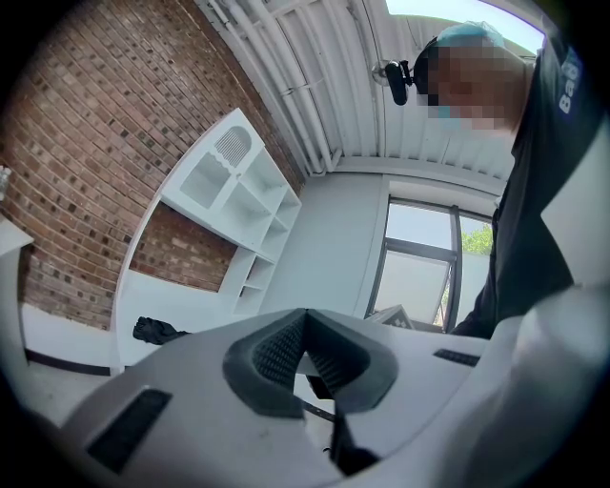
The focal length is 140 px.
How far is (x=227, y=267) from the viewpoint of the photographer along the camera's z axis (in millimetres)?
1136

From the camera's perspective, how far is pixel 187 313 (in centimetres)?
68.9

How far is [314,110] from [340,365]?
164.8 centimetres

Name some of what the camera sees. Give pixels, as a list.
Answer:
- umbrella [157, 331]

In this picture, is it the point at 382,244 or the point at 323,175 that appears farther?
the point at 323,175

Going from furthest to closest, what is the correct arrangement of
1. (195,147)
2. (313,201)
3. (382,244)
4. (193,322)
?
(313,201)
(382,244)
(193,322)
(195,147)

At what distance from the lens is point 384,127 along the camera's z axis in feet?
4.240

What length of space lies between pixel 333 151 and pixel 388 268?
1759 mm

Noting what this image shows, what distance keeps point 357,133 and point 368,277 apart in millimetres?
1729

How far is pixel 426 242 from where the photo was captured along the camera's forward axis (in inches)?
57.00

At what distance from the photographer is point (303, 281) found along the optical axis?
1.419 m

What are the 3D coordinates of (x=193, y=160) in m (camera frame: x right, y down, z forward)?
(-0.517, -0.373, 0.520)

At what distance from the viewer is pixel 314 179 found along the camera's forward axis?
6.643 feet

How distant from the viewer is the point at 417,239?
1496 mm

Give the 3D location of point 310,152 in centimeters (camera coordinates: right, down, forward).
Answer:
(5.8, -102.6, 153.3)

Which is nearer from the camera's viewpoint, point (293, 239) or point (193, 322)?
point (193, 322)

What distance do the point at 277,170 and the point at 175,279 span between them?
1.098 metres

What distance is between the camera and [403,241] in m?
1.483
